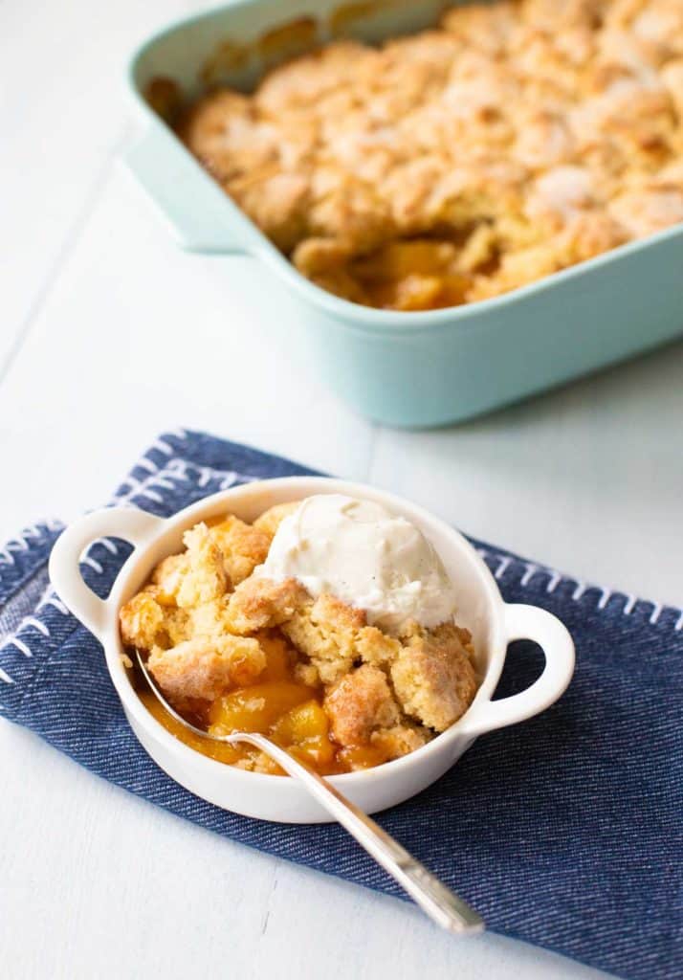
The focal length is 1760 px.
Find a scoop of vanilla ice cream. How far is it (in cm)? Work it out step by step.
Location: (363, 561)
Edges: (280, 525), (454, 604)
Apparent span = √((454 − 280)² + (604 − 525)²) = 191 px
Real span ≈ 6.5 cm
Distance = focal length × real span ÷ apparent span = 1760 × 6.5 ÷ 191 = 59.9 cm
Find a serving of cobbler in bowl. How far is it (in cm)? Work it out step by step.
Location: (305, 641)
Edges: (62, 598), (567, 680)
Apparent span = √((567 − 62)² + (680 − 598)²) = 512 px
Real span ≈ 17.4 cm
Distance = focal length × real span ÷ apparent span = 1760 × 17.4 ÷ 512 = 59.8 cm
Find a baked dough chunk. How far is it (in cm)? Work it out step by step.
Location: (206, 665)
Edges: (152, 674), (265, 657)
Apparent span = √((265 − 152)² + (674 − 657)²) = 114 px
Real span ≈ 3.8 cm
Distance = focal length × real span ÷ apparent span = 1760 × 3.8 ÷ 114 = 58.7 cm
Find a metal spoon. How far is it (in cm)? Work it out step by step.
Location: (356, 826)
Edges: (138, 656), (482, 929)
Apparent span = √((482 − 138)² + (929 − 656)²) = 439 px
Real span ≈ 13.4 cm
Distance = focal length × real span ÷ apparent span = 1760 × 13.4 ÷ 439 = 53.7 cm
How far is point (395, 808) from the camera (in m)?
0.60
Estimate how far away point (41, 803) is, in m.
0.63
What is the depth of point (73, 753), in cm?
62.4
